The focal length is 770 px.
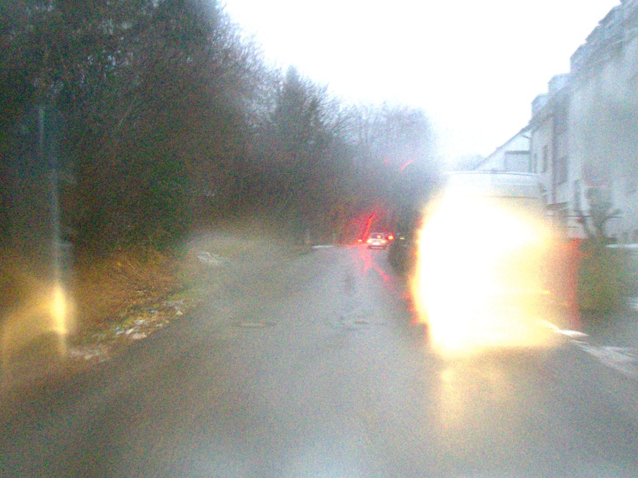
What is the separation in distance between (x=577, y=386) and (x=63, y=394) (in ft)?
16.5

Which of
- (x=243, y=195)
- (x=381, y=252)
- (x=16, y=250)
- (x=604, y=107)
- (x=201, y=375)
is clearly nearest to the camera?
(x=201, y=375)

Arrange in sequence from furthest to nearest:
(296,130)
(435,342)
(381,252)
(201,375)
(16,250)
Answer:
(381,252)
(296,130)
(16,250)
(435,342)
(201,375)

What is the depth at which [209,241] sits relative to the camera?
29782mm

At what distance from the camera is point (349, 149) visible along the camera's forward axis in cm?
4635

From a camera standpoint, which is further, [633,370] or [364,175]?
[364,175]

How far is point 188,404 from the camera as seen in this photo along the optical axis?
6918mm

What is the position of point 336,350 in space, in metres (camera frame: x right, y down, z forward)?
(0.22, 1.36, 9.84)

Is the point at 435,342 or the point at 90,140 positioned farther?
the point at 90,140

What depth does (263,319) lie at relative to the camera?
42.7 feet

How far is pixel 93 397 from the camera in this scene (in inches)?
283

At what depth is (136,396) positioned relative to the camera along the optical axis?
23.4 ft

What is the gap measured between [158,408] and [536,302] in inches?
310

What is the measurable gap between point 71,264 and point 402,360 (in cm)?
1015

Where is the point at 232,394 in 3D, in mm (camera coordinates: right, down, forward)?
(-813, 1404, 7333)

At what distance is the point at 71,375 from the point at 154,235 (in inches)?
504

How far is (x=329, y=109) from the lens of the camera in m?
48.8

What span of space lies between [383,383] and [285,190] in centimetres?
3962

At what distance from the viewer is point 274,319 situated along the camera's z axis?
13215 mm

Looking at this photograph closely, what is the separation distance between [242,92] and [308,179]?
93.9 feet

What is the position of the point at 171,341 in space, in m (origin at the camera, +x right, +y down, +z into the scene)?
(-2.05, 1.35, 10.73)

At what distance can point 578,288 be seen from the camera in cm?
1423

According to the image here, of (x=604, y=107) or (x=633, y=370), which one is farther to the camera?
(x=604, y=107)
